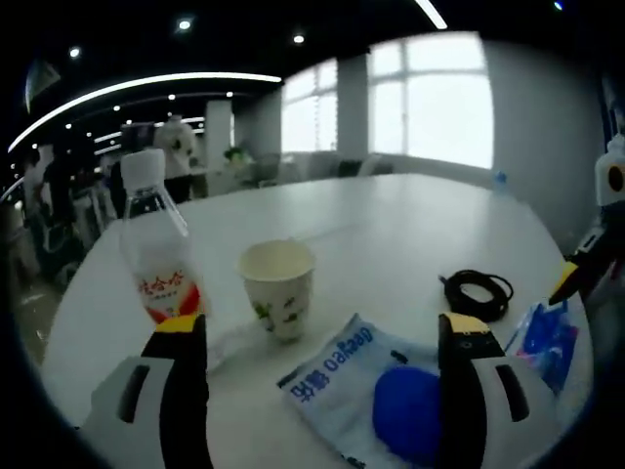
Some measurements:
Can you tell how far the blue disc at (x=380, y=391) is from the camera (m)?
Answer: 0.111 m
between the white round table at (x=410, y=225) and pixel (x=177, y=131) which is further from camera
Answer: pixel (x=177, y=131)
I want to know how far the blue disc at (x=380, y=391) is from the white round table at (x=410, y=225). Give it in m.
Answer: 0.426 m
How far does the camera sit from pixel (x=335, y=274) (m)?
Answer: 0.285 m
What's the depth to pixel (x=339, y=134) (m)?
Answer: 3.029 m
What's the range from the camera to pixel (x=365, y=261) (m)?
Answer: 0.319 m
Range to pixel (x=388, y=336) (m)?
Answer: 0.166 m
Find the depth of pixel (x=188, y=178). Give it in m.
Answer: 2.018 m
